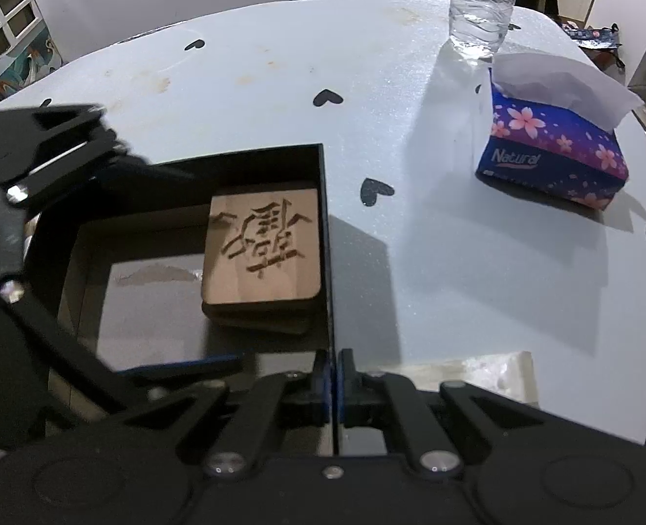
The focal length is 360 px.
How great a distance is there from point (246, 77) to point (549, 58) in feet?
0.932

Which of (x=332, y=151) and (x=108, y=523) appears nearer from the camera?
(x=108, y=523)

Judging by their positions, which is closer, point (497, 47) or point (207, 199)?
point (207, 199)

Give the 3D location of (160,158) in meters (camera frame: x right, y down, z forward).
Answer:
(-0.146, -0.093, 0.294)

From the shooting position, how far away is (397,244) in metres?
0.237

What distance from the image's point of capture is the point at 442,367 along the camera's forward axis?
19.8cm

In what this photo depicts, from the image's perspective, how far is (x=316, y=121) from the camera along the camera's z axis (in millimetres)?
295

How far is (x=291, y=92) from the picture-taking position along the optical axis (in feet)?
1.041

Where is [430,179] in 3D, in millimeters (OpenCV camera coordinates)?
(80, -62, 259)

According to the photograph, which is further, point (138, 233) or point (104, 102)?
point (104, 102)

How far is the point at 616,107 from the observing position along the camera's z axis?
18.4cm

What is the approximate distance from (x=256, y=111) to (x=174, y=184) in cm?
13.5

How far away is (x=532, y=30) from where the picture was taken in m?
0.370

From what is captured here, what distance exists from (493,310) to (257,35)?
1.308 ft

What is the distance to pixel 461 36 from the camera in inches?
12.61

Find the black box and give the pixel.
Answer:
(319,202)

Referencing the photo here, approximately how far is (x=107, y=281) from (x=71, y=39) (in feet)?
3.934

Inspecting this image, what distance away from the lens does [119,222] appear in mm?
241
